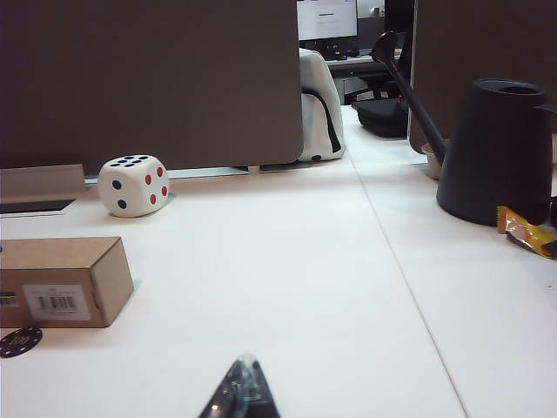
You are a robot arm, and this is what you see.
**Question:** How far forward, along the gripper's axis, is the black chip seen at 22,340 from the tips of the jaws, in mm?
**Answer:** about 187 mm

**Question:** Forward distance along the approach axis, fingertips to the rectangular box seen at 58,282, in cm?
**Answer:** about 21.2 cm

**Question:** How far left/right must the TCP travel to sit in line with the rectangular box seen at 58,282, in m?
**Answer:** left by 0.204 m

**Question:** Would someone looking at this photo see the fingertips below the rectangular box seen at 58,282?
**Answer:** yes

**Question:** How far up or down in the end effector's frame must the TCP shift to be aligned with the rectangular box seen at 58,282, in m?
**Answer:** down by 0.171 m

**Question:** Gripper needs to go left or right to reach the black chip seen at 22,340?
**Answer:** left

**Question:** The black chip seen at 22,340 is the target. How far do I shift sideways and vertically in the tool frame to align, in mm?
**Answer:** left by 242 mm / down by 221 mm

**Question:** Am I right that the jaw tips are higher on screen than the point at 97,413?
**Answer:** yes

